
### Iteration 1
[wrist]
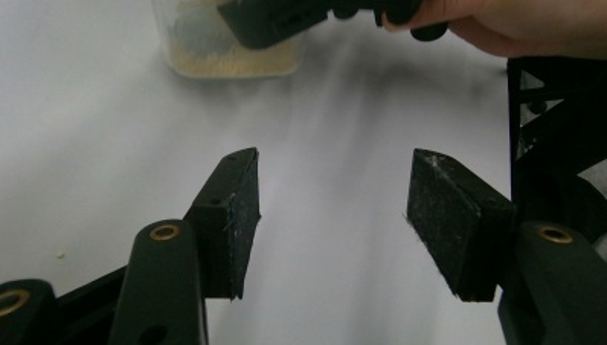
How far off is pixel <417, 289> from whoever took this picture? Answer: 176 millimetres.

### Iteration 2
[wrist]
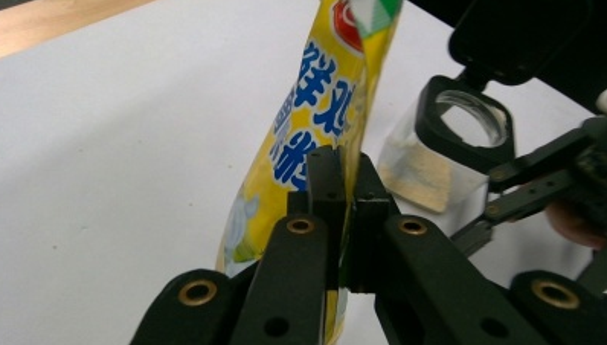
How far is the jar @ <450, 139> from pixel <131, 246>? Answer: 223 millimetres.
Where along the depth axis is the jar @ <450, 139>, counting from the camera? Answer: 225 millimetres.
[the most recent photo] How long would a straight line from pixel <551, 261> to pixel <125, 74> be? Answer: 416 millimetres.
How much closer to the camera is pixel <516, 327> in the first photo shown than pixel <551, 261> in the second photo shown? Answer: 233 millimetres.

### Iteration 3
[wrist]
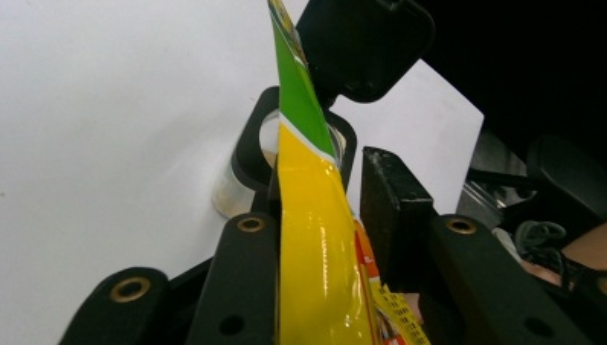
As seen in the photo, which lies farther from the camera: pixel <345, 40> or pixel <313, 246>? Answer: Pixel <345, 40>.
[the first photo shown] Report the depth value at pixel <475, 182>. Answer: 82 millimetres.
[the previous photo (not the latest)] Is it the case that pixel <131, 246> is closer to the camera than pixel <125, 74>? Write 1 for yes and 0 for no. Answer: 1

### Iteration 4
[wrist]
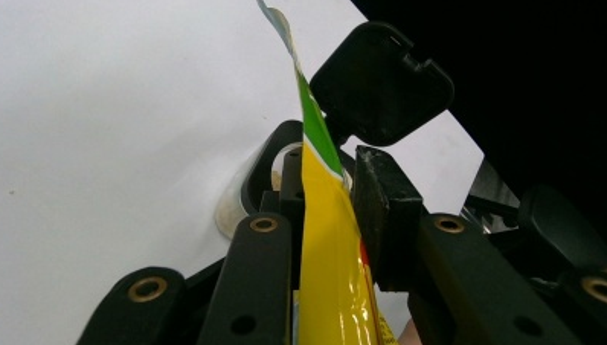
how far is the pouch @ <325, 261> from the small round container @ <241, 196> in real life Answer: 133 millimetres.
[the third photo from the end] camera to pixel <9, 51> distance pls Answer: 291 millimetres.
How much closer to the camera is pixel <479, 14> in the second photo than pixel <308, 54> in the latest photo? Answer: 126 millimetres.
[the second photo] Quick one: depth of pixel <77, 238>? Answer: 207 millimetres.
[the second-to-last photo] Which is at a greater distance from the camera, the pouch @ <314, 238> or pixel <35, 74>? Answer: Pixel <35, 74>.
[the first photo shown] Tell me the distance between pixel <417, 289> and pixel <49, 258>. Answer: 171 millimetres.
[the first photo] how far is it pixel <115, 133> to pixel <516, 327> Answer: 173 millimetres.
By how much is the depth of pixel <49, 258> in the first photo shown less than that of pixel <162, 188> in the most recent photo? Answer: 118 millimetres.
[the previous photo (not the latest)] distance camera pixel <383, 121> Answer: 368 millimetres.
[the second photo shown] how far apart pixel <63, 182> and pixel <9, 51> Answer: 166 millimetres.
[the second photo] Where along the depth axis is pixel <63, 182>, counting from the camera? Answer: 223 millimetres.
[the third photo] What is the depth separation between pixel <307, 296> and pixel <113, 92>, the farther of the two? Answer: 187 millimetres.
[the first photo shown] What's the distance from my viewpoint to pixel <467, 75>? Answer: 271 millimetres.
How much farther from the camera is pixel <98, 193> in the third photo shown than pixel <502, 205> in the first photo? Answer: 153 millimetres.
